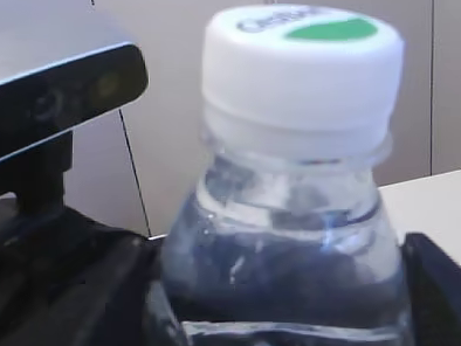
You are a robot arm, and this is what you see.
What is the distance between the camera and the bottle (cm)? A rough figure will do. Don't use digits.
Ten centimetres
